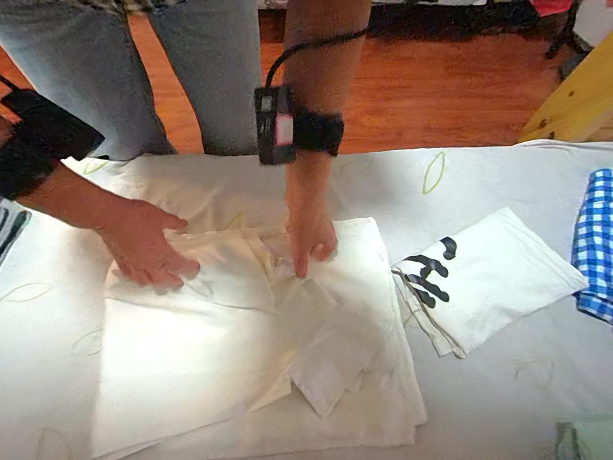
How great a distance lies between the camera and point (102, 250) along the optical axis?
1.443 feet

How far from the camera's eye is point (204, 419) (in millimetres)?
352

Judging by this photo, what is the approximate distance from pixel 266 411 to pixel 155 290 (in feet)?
0.70

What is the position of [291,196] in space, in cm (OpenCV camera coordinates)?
(-1.7, -3.8, 32.9)

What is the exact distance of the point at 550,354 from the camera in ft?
1.17

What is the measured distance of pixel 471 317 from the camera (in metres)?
0.37

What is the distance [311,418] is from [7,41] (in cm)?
56.0

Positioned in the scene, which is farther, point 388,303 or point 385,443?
point 388,303

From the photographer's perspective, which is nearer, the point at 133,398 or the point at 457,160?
the point at 133,398

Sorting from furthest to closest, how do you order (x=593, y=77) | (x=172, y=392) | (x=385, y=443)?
(x=593, y=77) > (x=172, y=392) > (x=385, y=443)

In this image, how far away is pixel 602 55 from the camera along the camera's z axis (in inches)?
15.80

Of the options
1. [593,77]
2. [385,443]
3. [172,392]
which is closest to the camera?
[385,443]

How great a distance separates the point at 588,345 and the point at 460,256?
0.575 feet

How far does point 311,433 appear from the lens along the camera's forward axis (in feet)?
1.09

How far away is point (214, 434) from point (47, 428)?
20.1 centimetres

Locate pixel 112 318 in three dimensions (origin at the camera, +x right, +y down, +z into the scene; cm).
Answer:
(-25.9, 11.7, 38.9)

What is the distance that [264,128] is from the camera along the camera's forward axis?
0.869ft

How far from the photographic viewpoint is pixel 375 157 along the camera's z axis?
516 millimetres

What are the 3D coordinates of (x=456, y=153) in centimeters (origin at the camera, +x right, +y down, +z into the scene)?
(26.0, -13.3, 50.7)

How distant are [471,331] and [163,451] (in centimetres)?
39.4

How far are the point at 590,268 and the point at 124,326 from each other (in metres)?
0.61

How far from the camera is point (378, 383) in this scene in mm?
352

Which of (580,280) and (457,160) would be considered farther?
(457,160)
